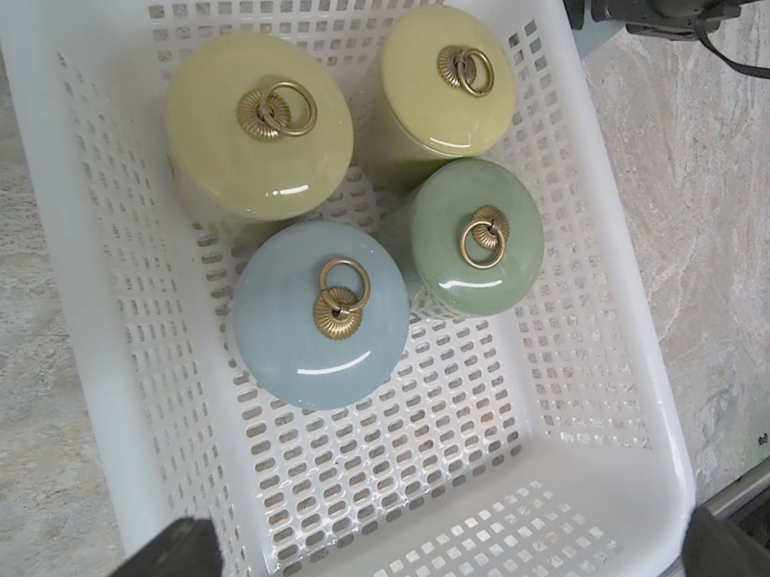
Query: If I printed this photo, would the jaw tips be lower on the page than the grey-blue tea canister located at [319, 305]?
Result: Yep.
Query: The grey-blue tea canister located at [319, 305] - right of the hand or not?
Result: nope
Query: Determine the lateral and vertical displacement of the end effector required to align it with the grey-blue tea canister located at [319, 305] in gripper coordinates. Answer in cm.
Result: You'd move 5.9 cm left and 3.3 cm down.
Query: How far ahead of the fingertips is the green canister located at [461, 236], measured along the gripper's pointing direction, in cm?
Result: It's 16.8 cm.
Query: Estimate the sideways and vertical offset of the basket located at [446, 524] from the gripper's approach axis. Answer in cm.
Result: Move the gripper 0.7 cm left and 19.2 cm down.
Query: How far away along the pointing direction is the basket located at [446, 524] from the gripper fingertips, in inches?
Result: Close to 5.5 in.
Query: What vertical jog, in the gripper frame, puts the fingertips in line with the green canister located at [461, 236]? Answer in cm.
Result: It's 2.6 cm down.
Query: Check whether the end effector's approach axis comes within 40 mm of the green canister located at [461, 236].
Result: yep
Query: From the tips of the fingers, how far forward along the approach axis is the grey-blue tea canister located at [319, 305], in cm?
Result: Roughly 12.0 cm.
